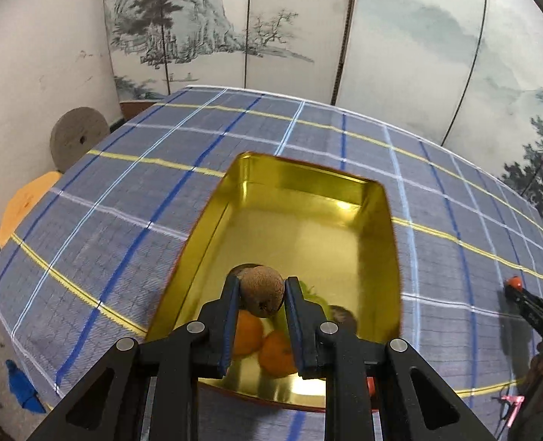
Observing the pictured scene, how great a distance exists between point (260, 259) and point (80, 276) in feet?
0.664

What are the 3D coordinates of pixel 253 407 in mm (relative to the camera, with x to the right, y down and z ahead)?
(-12, 145, 138)

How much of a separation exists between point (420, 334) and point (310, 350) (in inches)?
7.74

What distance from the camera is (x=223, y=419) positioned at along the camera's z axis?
129 mm

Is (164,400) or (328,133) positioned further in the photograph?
(328,133)

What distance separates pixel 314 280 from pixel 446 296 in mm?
174

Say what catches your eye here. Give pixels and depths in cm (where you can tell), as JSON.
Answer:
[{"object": "grey disc", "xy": [78, 140], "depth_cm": 102.0}, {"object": "orange stool", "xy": [24, 204]}, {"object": "painted folding screen", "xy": [298, 22], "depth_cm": 66.1}, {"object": "dark fruit", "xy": [343, 315], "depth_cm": 17.2}, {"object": "brown kiwi", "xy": [262, 290], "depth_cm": 10.8}, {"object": "gold-lined tin", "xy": [340, 181], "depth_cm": 26.6}]

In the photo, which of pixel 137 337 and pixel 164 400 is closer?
pixel 164 400

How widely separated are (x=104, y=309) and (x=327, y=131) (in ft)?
1.480

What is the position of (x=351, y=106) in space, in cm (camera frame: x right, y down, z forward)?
(31.3, -43.9, 78.9)

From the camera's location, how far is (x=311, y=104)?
1.681 feet

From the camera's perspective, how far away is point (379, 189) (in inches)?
9.79

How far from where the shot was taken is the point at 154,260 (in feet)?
0.703

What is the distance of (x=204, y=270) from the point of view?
0.213m

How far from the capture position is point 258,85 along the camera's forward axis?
3.224 ft

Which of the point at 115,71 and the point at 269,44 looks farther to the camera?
the point at 115,71

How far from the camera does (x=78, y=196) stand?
259 millimetres

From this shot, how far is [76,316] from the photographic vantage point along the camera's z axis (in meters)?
0.158
